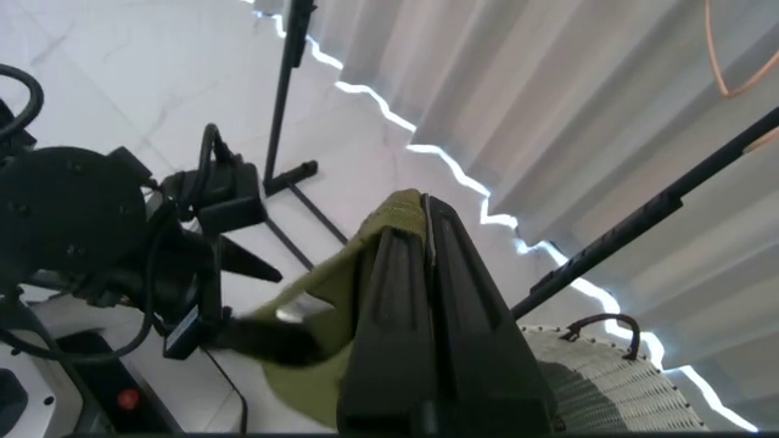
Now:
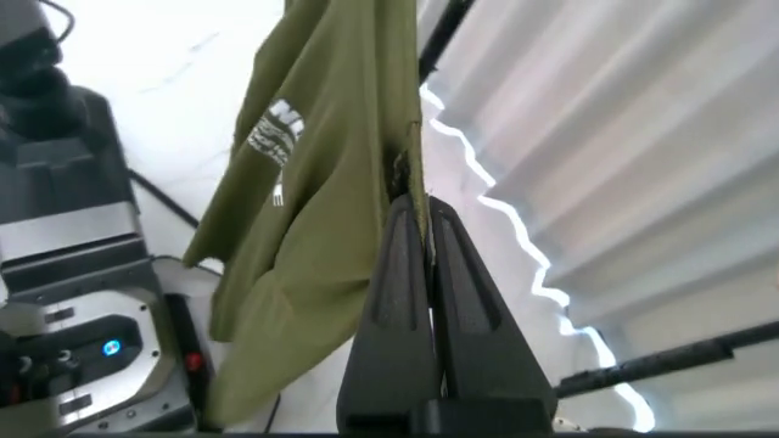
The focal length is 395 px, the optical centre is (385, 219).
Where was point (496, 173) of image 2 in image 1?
[414, 118]
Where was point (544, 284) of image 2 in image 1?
[490, 212]
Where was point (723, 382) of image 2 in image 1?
[668, 250]
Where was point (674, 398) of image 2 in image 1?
[631, 282]
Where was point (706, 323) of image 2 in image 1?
[642, 200]
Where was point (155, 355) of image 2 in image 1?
[49, 403]
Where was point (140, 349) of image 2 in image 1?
[27, 402]
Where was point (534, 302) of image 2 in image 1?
[486, 232]
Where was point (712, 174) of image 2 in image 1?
[613, 57]
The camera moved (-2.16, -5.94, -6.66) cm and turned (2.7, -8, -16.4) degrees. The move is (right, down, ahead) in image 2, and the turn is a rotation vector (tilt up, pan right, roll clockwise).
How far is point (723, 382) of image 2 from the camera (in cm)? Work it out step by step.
Match in image 1: (668, 250)
Lens distortion: too large to triangulate
Estimated depth ≈ 115.3 cm
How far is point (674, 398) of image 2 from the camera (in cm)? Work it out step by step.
Match in image 1: (631, 282)
Lens distortion: small
Corrected for the turn = (631, 282) rotated by (-2.7, 8, 16.4) degrees = (683, 392)
Disparity in x = 683 - 674 = 9 px, too small to triangulate
Estimated depth ≈ 128.0 cm
